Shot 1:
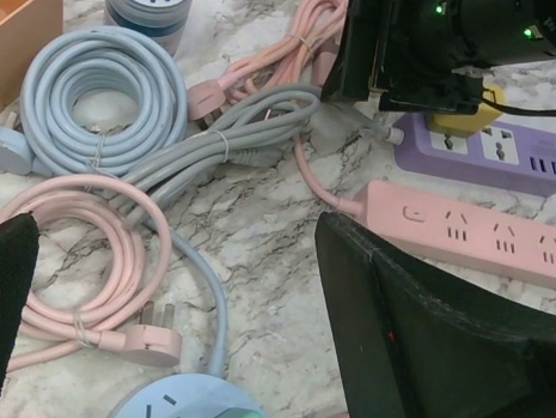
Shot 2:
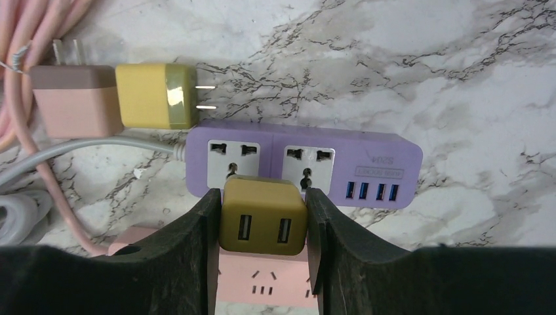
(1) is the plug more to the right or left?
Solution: Left.
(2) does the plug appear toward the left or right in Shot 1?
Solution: Left.
